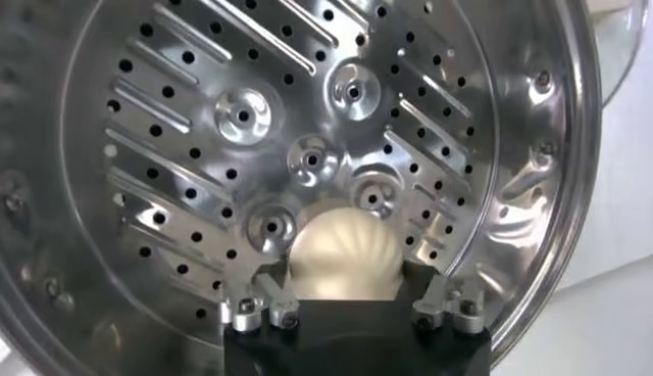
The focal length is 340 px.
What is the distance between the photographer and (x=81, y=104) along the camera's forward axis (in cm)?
17.5

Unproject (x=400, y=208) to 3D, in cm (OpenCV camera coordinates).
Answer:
(5.1, 1.4, 24.1)

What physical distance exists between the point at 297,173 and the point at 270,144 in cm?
2.5

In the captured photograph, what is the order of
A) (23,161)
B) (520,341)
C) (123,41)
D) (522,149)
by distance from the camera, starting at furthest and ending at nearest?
1. (520,341)
2. (522,149)
3. (123,41)
4. (23,161)

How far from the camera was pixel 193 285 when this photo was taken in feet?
0.710

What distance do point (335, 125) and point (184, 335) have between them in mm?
165

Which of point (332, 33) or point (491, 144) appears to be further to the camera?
point (491, 144)

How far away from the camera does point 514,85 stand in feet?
0.731

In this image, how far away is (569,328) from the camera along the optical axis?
0.431m

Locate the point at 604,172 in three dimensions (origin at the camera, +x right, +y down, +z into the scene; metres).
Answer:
(0.391, -0.025, 0.471)

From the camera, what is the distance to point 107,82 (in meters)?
0.181

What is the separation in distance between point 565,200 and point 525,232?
30mm

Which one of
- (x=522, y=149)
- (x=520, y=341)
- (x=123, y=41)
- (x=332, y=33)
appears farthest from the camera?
(x=520, y=341)

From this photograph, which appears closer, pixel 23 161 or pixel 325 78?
pixel 23 161

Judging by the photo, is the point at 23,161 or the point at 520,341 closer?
the point at 23,161

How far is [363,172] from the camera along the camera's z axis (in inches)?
8.97

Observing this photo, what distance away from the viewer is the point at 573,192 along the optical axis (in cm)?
18.7

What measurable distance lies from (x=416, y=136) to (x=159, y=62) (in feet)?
0.551

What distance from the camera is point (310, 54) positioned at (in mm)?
206

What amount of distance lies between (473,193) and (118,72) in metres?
0.246

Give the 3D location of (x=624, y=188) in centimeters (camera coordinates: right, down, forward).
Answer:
(43.4, -0.1, 48.8)

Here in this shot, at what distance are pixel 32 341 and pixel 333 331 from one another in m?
0.129

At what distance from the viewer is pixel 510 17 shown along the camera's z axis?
20.2 centimetres
